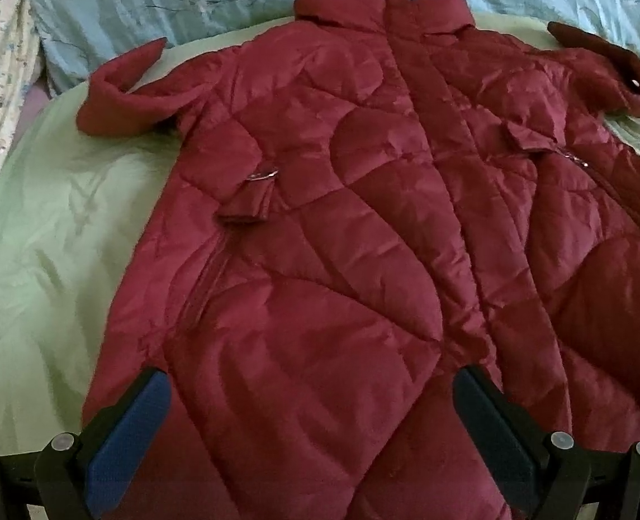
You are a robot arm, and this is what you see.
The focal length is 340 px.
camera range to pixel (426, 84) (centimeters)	38.2
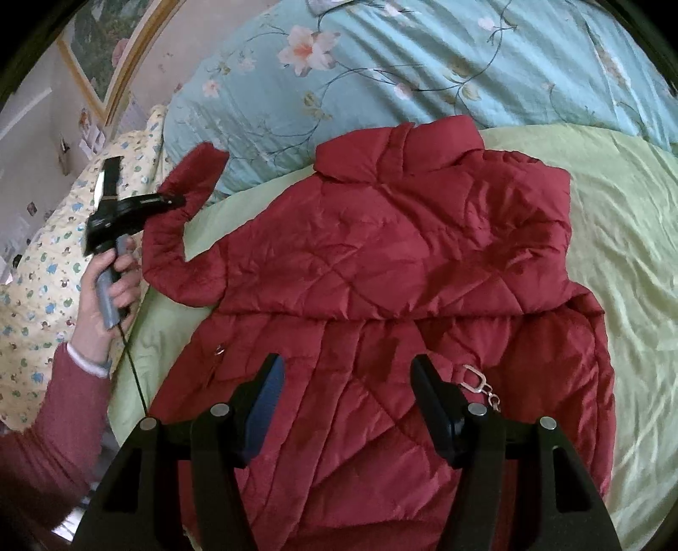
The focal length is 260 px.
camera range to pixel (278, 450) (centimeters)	19.1
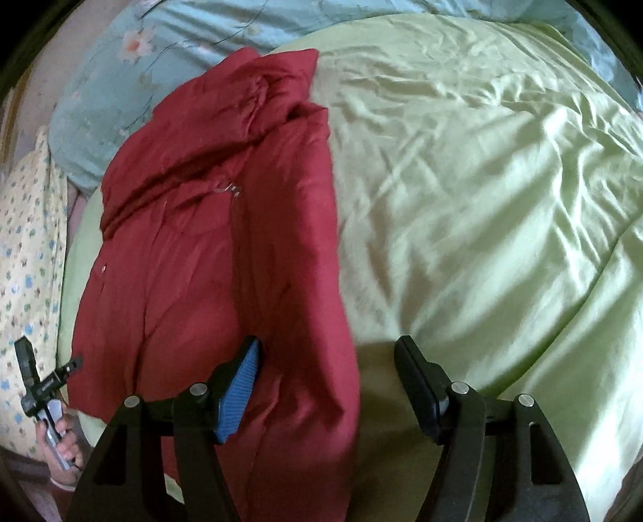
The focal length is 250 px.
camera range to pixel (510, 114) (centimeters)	14.2
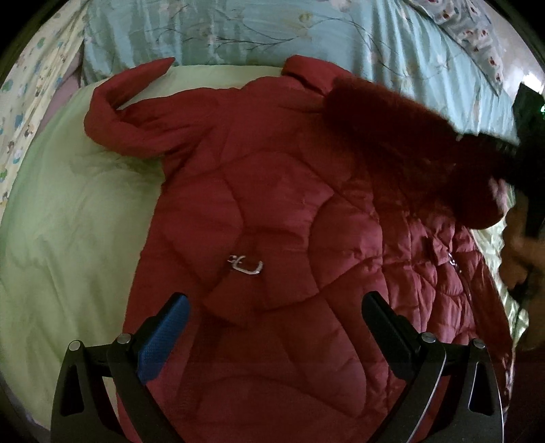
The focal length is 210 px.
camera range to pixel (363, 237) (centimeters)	23.1
